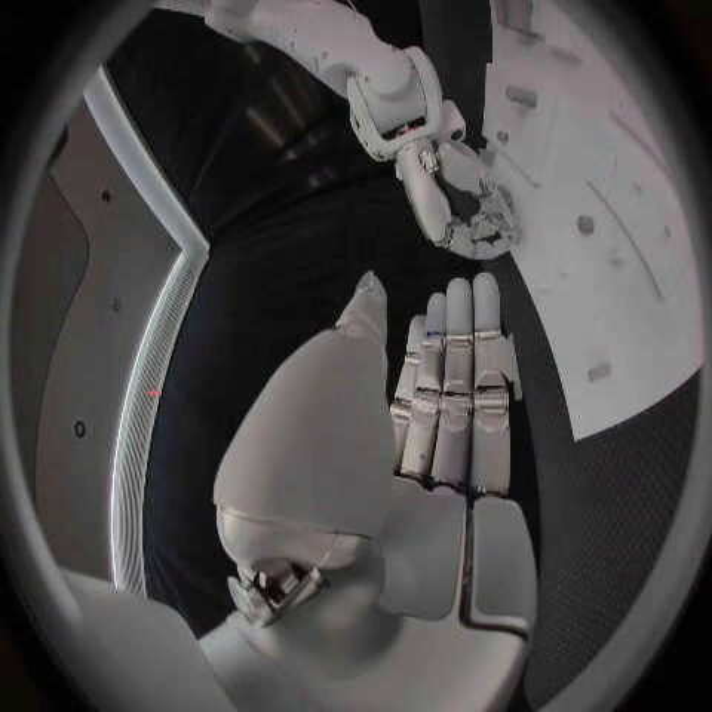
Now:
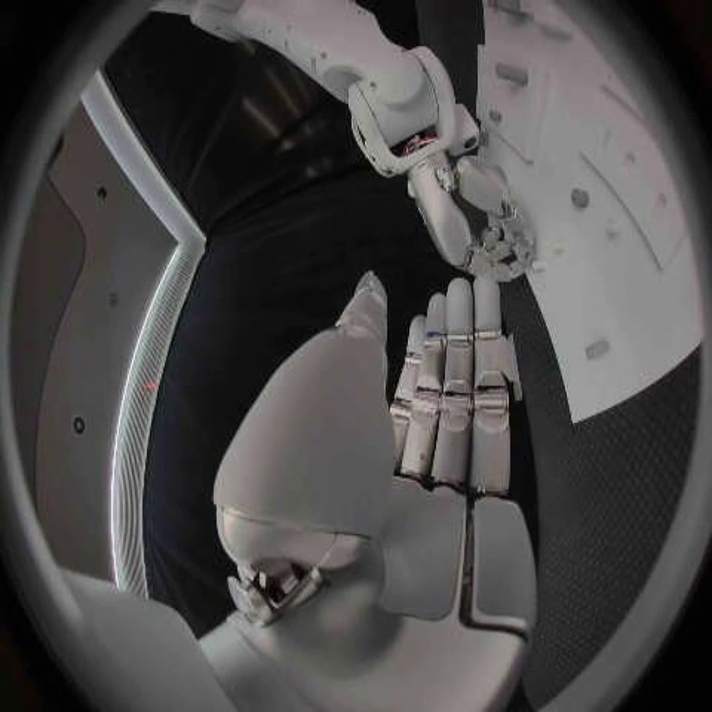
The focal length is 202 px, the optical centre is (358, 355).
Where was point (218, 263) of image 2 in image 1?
[221, 271]
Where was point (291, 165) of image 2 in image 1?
[294, 175]
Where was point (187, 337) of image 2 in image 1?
[189, 344]
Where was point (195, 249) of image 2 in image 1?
[198, 257]
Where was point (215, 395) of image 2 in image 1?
[217, 403]
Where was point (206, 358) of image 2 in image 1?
[208, 365]
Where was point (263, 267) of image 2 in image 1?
[265, 276]
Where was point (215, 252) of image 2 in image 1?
[218, 260]
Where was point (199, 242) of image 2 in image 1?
[202, 250]
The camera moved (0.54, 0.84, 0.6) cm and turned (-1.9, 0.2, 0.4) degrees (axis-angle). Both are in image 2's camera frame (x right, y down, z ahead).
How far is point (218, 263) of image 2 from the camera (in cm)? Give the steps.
In image 1: (221, 271)
Lens distortion: too large to triangulate
Depth by eye ≈ 124.6 cm
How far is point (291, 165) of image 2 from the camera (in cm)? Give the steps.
In image 1: (294, 175)
Lens distortion: too large to triangulate
Depth by eye ≈ 116.9 cm
